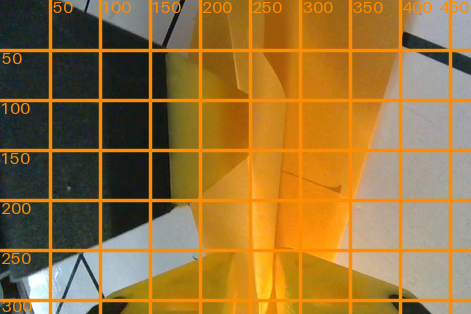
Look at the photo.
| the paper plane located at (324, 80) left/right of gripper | right |
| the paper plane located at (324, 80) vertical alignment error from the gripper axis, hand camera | up: 0.05 meters |
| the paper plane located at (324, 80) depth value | 0.11 meters |
